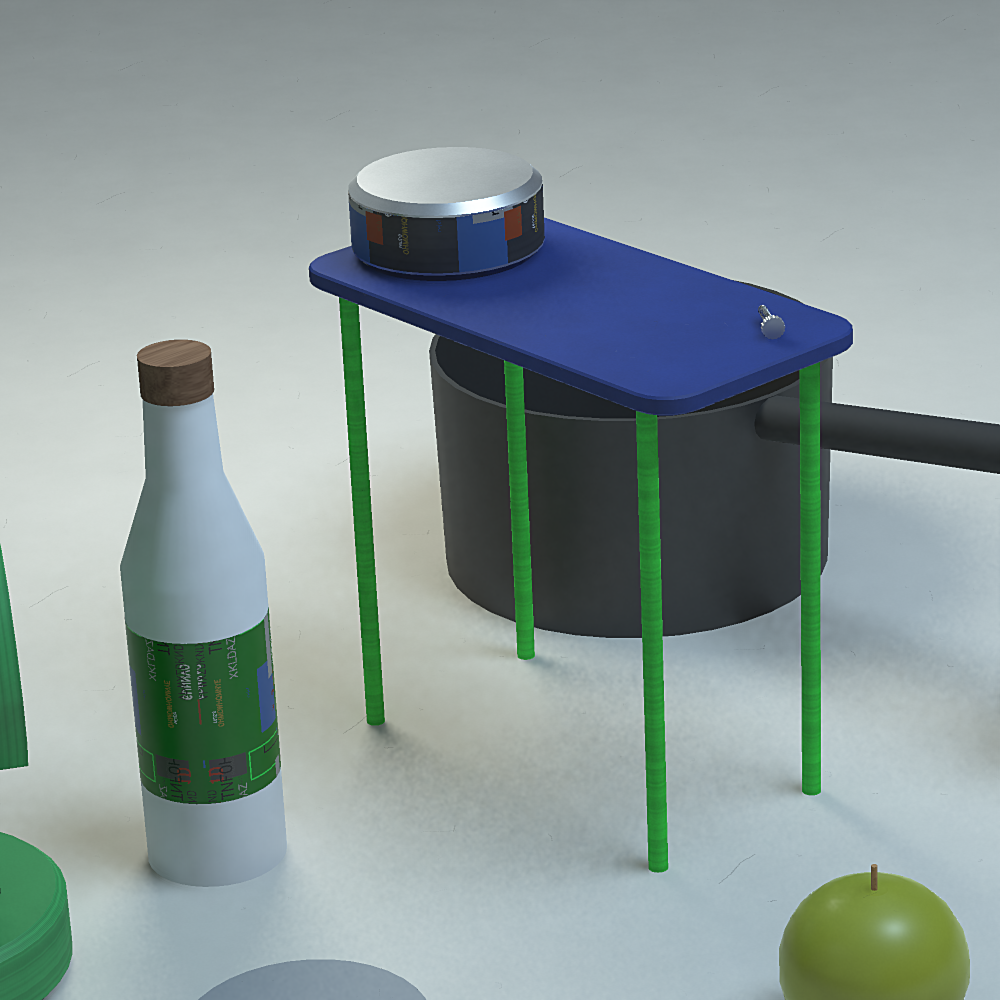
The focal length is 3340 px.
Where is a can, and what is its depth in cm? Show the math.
Location: (446, 213)
Opposite edges: (350, 218), (543, 209)
Apparent span = sqrt((543 - 350)^2 + (218 - 209)^2) = 193 px
Physical span ≈ 8.4 cm
Depth = focal length * physical span / apparent span = 3340 * 8.4 / 193 = 145.4 cm
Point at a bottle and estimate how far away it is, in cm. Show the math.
Location: (199, 642)
Opposite edges: (172, 340), (221, 885)
Apparent span = sqrt((221 - 172)^2 + (885 - 340)^2) = 547 px
Physical span ≈ 23.6 cm
Depth = focal length * physical span / apparent span = 3340 * 23.6 / 547 = 144.1 cm
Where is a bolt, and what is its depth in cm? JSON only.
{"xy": [771, 324], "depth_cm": 135.5}
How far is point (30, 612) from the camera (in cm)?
166.7
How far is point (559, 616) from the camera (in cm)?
161.8
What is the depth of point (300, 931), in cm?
137.9
